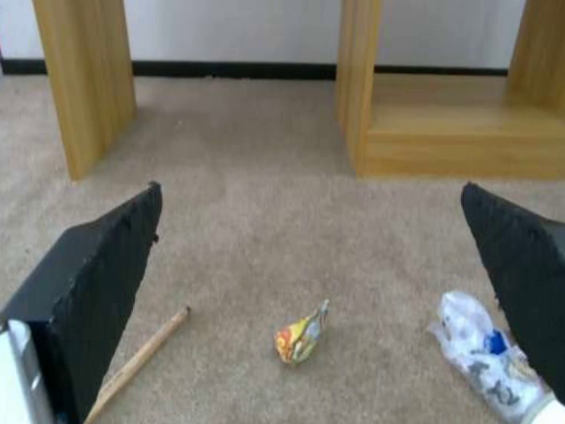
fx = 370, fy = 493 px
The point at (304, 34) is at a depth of 1.3 meters.
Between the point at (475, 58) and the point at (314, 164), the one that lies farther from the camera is the point at (475, 58).
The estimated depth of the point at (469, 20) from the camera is 1.3 meters.
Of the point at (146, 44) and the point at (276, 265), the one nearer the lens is the point at (276, 265).
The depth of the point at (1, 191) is 0.8 meters.
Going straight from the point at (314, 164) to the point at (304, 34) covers 0.6 meters.
